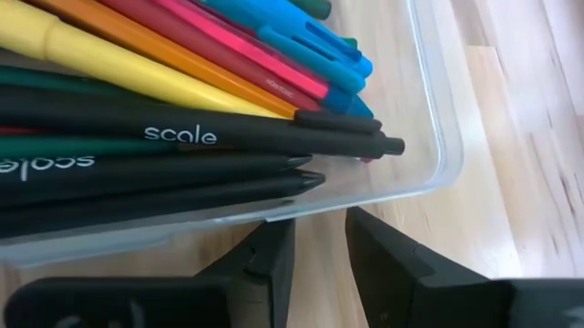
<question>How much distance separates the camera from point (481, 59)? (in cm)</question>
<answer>19</answer>
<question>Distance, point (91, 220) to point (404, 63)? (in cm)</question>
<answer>15</answer>
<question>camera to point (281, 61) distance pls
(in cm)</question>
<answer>10</answer>
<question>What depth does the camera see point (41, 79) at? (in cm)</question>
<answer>8</answer>
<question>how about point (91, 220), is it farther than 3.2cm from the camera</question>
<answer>Yes.</answer>
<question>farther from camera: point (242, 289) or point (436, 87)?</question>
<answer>point (436, 87)</answer>
